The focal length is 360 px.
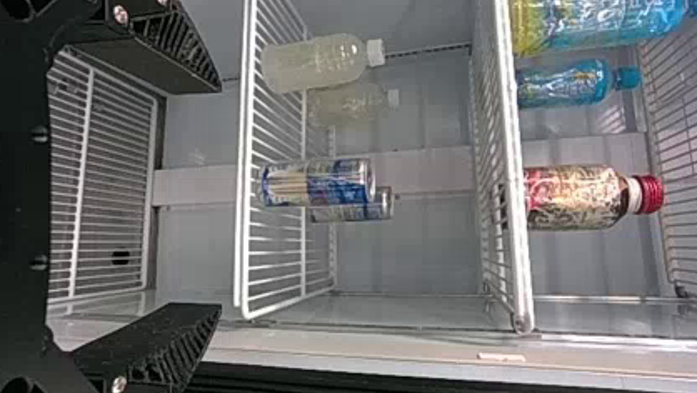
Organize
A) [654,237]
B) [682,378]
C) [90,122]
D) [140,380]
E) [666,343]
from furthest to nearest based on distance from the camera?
1. [90,122]
2. [654,237]
3. [666,343]
4. [682,378]
5. [140,380]

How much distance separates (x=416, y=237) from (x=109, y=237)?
0.635 meters

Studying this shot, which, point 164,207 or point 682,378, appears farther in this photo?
point 164,207

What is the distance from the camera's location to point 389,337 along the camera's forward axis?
35.9 centimetres

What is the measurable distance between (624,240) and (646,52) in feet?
1.064

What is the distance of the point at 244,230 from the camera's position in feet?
1.307

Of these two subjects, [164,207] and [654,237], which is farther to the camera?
[164,207]

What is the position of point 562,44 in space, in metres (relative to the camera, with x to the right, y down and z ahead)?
(0.222, -0.158, 0.369)

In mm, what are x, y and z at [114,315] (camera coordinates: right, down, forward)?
(-321, 164, 498)

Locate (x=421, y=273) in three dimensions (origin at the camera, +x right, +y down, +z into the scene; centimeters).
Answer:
(13.8, 14.7, 68.5)

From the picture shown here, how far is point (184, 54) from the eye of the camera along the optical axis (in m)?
0.152

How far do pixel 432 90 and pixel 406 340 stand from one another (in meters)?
0.528

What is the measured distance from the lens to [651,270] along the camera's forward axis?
1.933 feet

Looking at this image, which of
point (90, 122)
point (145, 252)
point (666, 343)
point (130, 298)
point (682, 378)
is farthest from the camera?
point (145, 252)

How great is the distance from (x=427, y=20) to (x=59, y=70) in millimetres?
682

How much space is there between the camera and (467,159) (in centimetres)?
67.0

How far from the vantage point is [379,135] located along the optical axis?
74.5cm

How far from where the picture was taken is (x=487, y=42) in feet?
1.459

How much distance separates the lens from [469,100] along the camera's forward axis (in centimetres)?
70.1

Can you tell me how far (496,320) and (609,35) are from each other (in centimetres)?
31.9

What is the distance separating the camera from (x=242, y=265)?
1.281 feet

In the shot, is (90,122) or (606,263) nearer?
(606,263)

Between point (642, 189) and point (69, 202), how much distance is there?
875 mm
